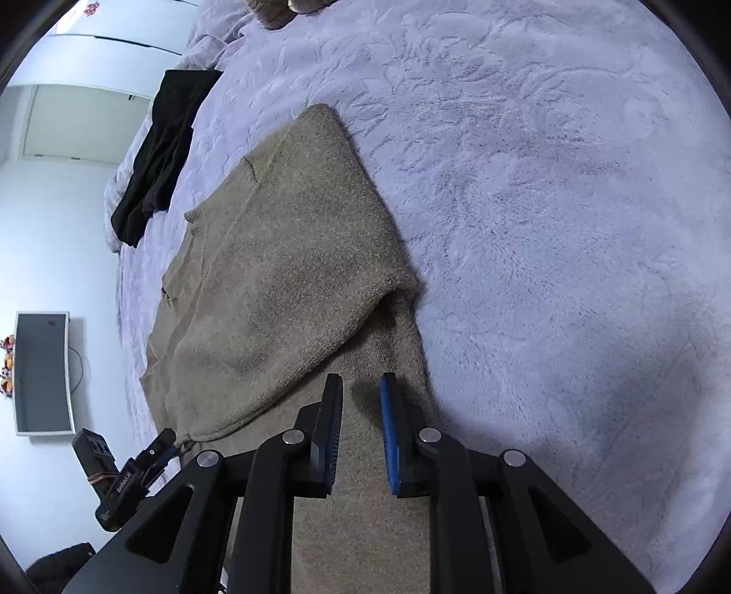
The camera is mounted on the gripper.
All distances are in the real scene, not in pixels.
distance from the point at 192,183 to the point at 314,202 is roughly 26.7 cm
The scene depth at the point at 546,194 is 8.8 cm.
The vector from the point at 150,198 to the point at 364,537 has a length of 60.3 cm.
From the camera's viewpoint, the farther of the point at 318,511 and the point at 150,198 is the point at 150,198.
